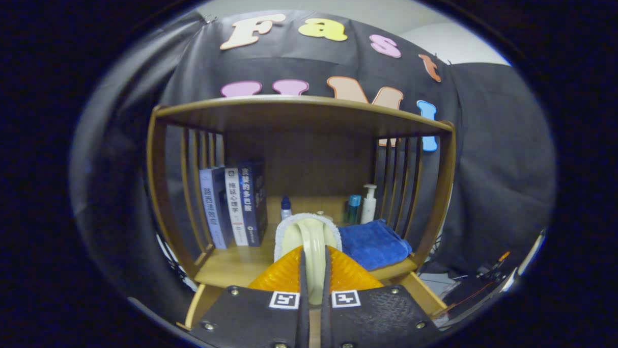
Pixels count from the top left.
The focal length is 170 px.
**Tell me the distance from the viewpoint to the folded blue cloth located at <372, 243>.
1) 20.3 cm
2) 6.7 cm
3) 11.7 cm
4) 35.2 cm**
4

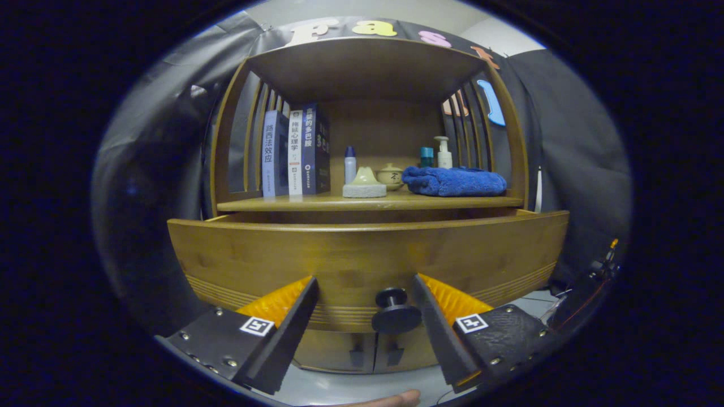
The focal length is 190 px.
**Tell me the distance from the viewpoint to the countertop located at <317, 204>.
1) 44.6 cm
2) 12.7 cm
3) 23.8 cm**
3

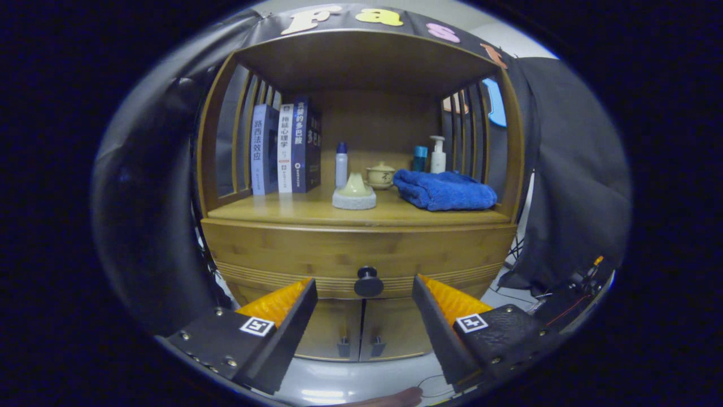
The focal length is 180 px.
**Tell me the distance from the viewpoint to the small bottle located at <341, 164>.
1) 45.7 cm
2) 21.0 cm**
1

